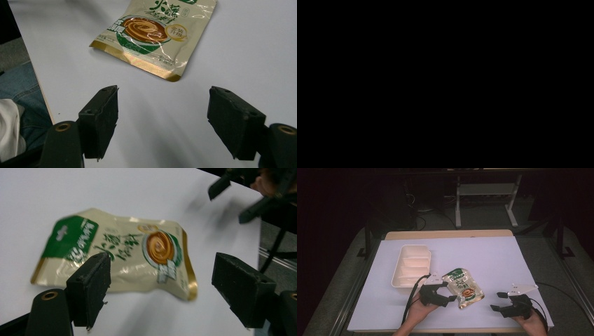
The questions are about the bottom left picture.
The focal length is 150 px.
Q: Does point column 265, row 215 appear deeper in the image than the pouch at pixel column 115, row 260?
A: yes
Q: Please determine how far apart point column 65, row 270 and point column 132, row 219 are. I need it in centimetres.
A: 13.0 cm
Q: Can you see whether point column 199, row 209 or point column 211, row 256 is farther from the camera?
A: point column 199, row 209
